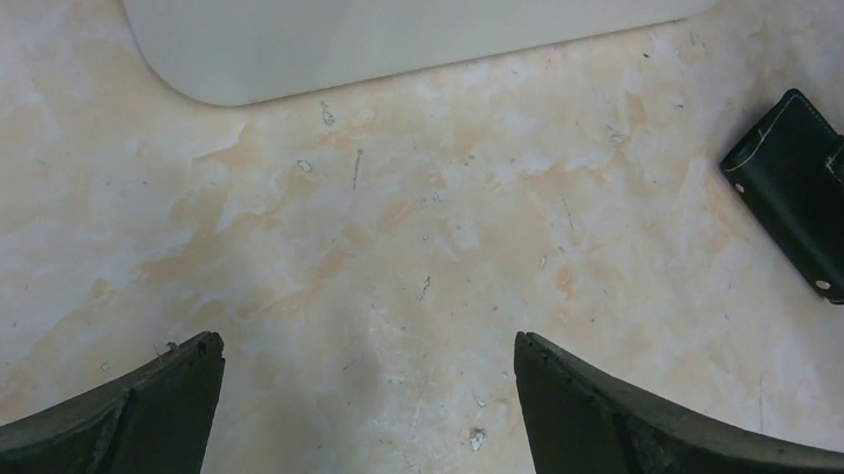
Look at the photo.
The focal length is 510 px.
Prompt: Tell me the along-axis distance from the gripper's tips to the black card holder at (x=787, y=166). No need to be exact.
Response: Roughly 14 cm.

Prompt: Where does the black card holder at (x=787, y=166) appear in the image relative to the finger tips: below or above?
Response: In the image, the black card holder at (x=787, y=166) is above the finger tips.

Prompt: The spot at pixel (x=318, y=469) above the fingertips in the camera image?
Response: No.

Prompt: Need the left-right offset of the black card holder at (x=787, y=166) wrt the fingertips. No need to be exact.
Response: My estimate is 23 cm to the right.

